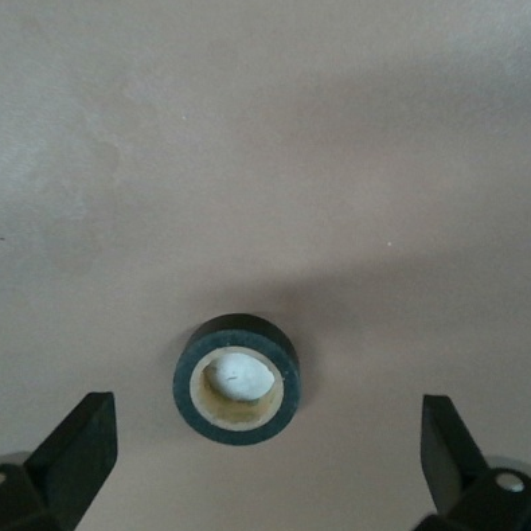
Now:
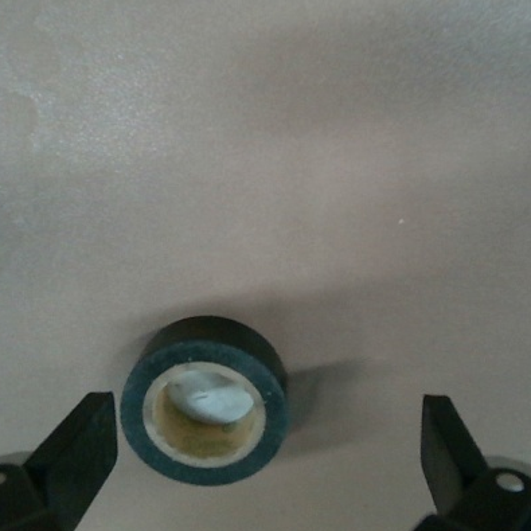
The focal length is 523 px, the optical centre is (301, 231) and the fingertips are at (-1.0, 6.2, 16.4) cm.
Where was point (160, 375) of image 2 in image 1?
[205, 356]
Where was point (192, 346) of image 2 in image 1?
[230, 334]
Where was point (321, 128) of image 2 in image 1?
[345, 159]
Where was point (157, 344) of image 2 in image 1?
[203, 332]
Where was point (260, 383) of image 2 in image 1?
[280, 364]
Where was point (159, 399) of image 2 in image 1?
[202, 375]
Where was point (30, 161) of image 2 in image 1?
[112, 193]
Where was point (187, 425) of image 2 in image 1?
[221, 398]
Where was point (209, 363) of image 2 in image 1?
[242, 347]
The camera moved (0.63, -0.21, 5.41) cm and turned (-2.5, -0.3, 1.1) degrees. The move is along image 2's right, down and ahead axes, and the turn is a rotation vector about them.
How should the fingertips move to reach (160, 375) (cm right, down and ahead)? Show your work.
Same point in image 1: (205, 356)
Lens distortion: small
Corrected for the turn = (205, 356) rotated by (2.5, 0.3, -1.1) degrees = (211, 334)
Disparity in x = 211 − 160 = 51 px
Pixels from centre = 211 − 301 = -90 px
Depth = (focal length × move right − pixels from centre × move ahead) / disparity = (523 × 0.63 − (-90) × 5.41) / 51 = (329.49 − (-486.9)) / 51 = 816.39 / 51 = 16.0 cm
Right of the camera = (x − centre x) × depth / focal length = (160 − 301) × 16.0 / 523 = -4.3 cm
Down from the camera = (y − centre y) × depth / focal length = (375 − 231) × 16.0 / 523 = 4.4 cm
Offset = (right, down, depth) − fingertips = (-4.3, 4.4, 16.0) − (-1.0, 6.2, 16.4) = (-3.3, -1.8, -0.4) cm
If I closed now, would that point be between the fingertips? no
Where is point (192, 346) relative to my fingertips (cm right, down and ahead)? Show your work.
Same point in image 1: (230, 334)
Lens distortion: small
Corrected for the turn = (230, 334) rotated by (2.5, 0.3, -1.1) degrees = (235, 312)
Disparity in x = 235 − 192 = 43 px
Pixels from centre = 235 − 301 = -66 px
Depth = (focal length × move right − pixels from centre × move ahead) / disparity = (523 × 0.63 − (-66) × 5.41) / 43 = (329.49 − (-357.06)) / 43 = 686.55 / 43 = 16.0 cm
Right of the camera = (x − centre x) × depth / focal length = (192 − 301) × 16.0 / 523 = -3.3 cm
Down from the camera = (y − centre y) × depth / focal length = (346 − 231) × 16.0 / 523 = 3.5 cm
Offset = (right, down, depth) − fingertips = (-3.3, 3.5, 16.0) − (-1.0, 6.2, 16.4) = (-2.3, -2.7, -0.4) cm
If I closed now, would that point be between the fingertips? no
